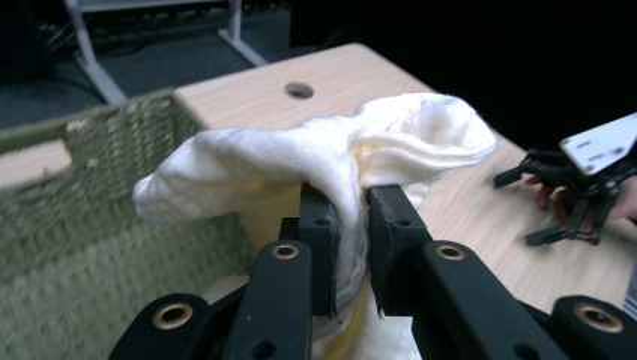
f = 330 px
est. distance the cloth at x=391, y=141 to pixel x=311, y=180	1.1 inches.
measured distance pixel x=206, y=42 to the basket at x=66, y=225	71.1 inches.
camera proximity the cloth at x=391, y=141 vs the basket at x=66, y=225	The cloth.
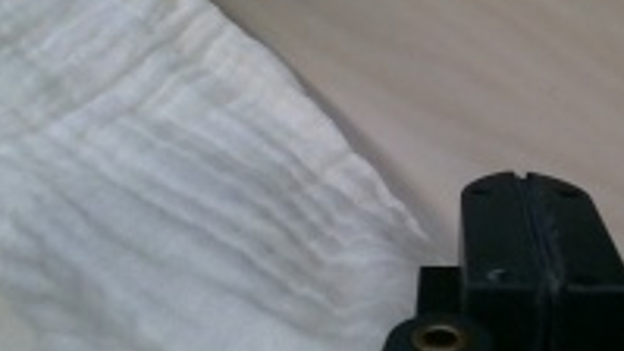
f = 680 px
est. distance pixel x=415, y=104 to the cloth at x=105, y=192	4.1 inches.
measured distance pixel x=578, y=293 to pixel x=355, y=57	7.7 inches.
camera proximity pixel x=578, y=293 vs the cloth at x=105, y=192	Pixel x=578, y=293.
